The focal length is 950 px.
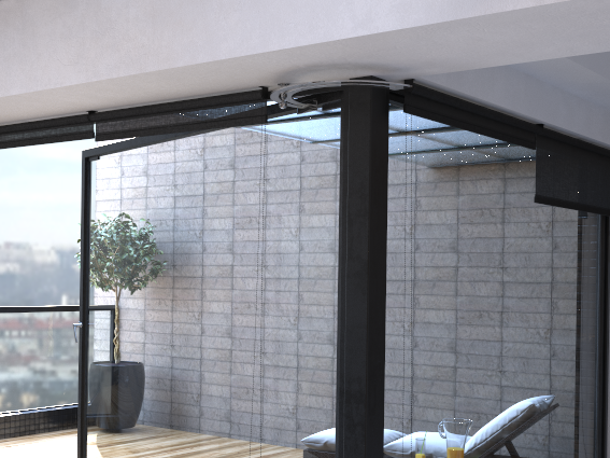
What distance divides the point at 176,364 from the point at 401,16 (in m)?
2.36

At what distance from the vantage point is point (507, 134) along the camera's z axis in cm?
434

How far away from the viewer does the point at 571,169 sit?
497cm

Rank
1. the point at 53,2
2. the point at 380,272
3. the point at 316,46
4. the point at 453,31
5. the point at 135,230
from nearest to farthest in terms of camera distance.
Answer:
the point at 453,31 → the point at 316,46 → the point at 380,272 → the point at 53,2 → the point at 135,230

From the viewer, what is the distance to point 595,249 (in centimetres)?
554

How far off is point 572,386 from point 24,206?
3953 centimetres

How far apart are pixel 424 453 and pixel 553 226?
1.67 metres

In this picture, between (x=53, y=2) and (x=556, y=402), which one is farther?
(x=556, y=402)

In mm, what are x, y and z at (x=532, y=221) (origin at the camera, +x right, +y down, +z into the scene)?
(1130, -35, 4810)

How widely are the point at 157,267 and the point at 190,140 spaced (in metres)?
0.69

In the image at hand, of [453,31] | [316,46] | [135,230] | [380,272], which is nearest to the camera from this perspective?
[453,31]

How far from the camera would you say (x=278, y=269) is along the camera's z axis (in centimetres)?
399

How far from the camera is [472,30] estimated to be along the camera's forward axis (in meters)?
2.90

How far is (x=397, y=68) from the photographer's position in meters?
3.42

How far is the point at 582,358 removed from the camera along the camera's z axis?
211 inches

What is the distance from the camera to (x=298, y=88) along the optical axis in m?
3.48

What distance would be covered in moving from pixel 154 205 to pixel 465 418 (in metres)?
1.89

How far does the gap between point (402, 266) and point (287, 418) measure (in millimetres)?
787

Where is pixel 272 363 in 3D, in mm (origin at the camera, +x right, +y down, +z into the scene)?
(-136, 567, 3997)

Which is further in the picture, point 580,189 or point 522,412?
point 580,189

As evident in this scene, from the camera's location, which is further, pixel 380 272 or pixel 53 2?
pixel 53 2

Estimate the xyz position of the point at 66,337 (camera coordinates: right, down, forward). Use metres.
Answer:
(-2.09, 0.95, 8.26)

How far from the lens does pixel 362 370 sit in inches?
138
